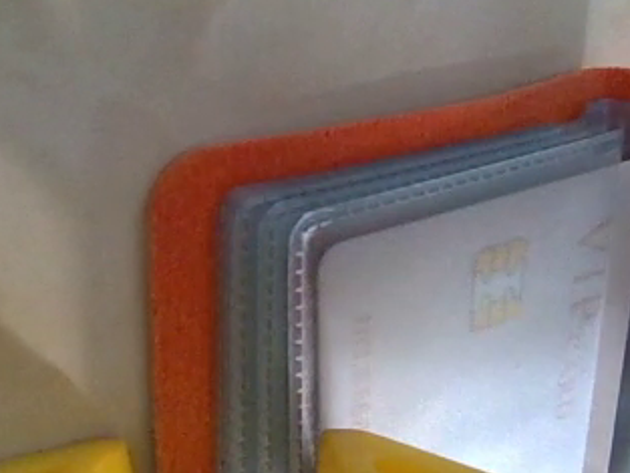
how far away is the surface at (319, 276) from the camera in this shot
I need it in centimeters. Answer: Somewhere near 8.3 centimeters.
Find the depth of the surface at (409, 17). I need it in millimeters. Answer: 94 millimeters, roughly.
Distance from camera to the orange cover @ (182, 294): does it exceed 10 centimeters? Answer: No
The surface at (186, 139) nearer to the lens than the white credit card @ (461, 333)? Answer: Yes
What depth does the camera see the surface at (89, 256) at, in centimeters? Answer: I'd estimate 7.7 centimeters.
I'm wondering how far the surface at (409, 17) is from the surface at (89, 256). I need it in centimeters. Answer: ~4.7 centimeters
